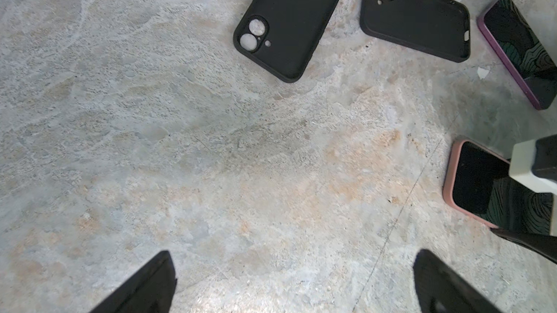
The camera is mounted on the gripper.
After flipping this image so left swaps with right, is the pink phone seen at <480, 191> on the right or left?
Answer:
Left.
Sliding a ruler held flat across the picture from its bottom edge upward, which of the pink phone seen at <480, 191> or the purple-edged phone seen at <507, 31> does the ruler reach first?
Answer:
The pink phone.
Which of the pink phone seen at <480, 191> or the purple-edged phone seen at <507, 31> survives longer if the picture is cropped downward from its top?
Answer:
The pink phone.
Suppose the robot wants the purple-edged phone seen at <507, 31> dead centre in its view. Should it rotate the camera left or right?
Answer:
Right.
